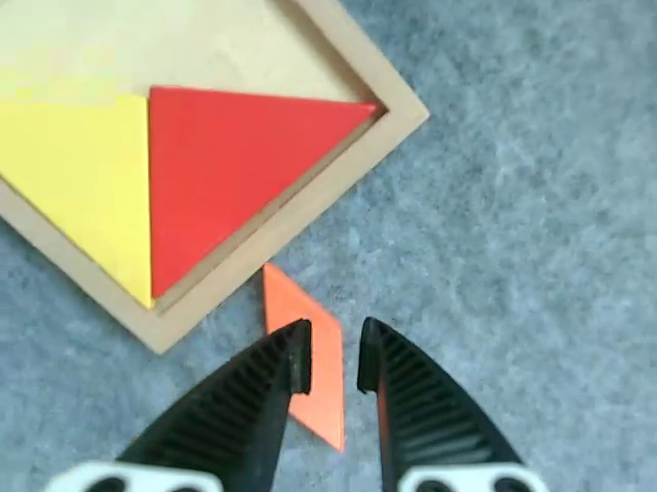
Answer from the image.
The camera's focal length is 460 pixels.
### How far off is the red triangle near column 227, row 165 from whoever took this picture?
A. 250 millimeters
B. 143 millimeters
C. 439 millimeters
B

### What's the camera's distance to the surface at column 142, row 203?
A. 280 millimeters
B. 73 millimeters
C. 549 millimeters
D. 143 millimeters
D

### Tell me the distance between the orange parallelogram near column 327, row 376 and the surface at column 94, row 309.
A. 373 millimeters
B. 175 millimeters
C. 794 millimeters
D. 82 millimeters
D

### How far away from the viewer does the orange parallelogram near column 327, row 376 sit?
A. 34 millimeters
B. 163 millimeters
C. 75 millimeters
B

